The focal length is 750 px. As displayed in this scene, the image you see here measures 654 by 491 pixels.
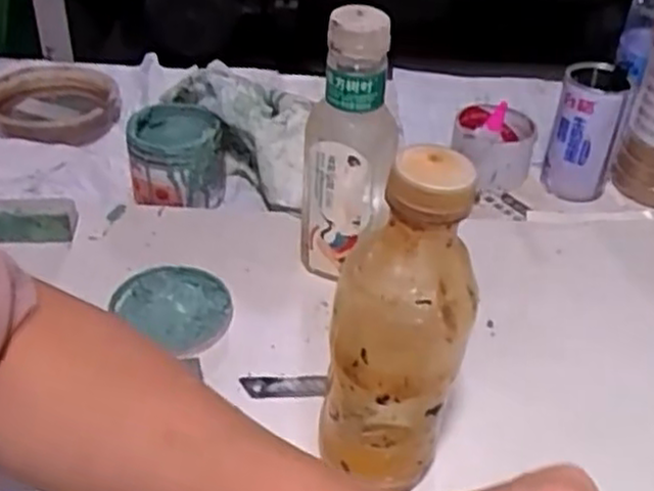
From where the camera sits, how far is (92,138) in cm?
75.5

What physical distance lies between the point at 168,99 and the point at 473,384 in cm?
40.4

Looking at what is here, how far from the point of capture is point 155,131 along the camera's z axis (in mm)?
703

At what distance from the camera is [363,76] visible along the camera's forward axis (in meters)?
0.49

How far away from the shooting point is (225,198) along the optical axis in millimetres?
701

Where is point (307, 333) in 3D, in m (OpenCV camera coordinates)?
(-0.014, 0.063, 0.536)

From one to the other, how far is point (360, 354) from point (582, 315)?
26.2cm

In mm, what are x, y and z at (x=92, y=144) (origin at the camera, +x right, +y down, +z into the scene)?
(-231, -99, 752)

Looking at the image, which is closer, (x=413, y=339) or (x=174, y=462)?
(x=174, y=462)

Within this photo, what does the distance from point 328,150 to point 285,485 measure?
28.5cm

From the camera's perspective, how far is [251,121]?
0.63 metres

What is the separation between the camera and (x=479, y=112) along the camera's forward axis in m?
0.75

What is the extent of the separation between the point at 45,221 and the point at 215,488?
0.37 metres

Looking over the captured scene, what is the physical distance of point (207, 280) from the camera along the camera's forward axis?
56.5 cm

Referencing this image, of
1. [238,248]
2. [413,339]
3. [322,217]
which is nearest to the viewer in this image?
[413,339]

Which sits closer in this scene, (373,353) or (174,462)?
(174,462)

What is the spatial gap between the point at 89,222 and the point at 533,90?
60.8 cm

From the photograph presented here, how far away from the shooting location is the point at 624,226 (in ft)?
2.15

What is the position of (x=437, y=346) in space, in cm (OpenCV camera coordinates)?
(5.3, 4.8, 35.5)

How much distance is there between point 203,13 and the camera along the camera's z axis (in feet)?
4.12

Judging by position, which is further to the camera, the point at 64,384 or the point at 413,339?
the point at 413,339

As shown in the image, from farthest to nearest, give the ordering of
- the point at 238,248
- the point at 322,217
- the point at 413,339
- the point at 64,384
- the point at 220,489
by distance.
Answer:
the point at 238,248
the point at 322,217
the point at 413,339
the point at 64,384
the point at 220,489

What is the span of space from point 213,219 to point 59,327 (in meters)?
0.32
